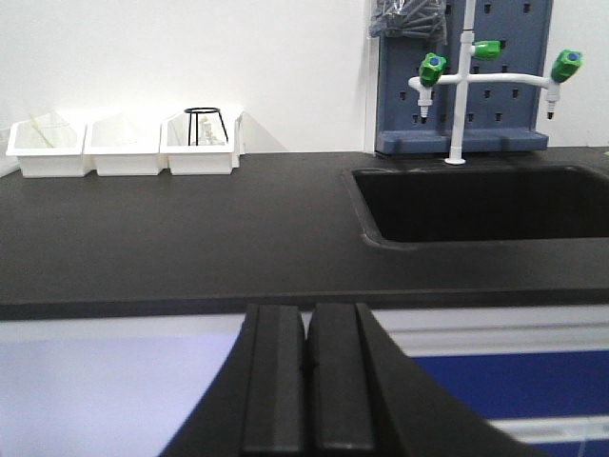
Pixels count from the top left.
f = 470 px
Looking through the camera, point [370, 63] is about 1.169 meters away.
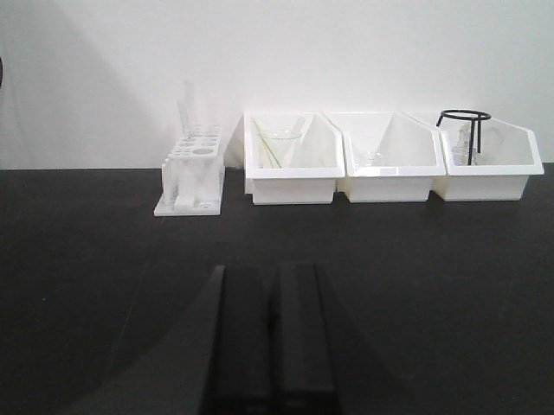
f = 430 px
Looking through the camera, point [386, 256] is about 0.534 meters away.
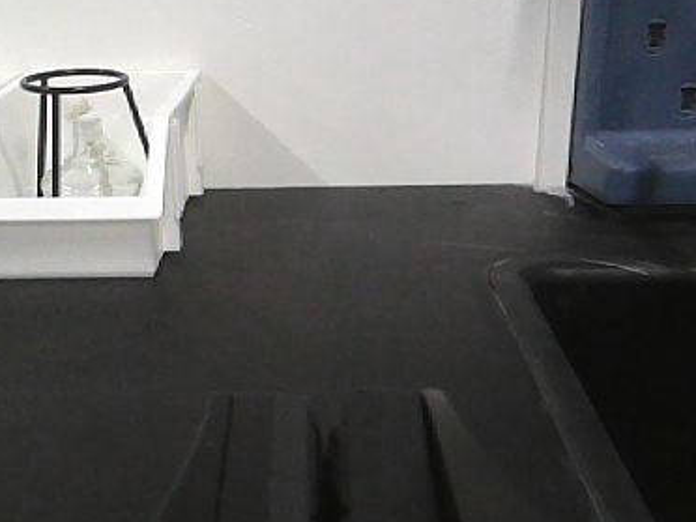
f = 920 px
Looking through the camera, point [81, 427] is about 0.488 meters away.
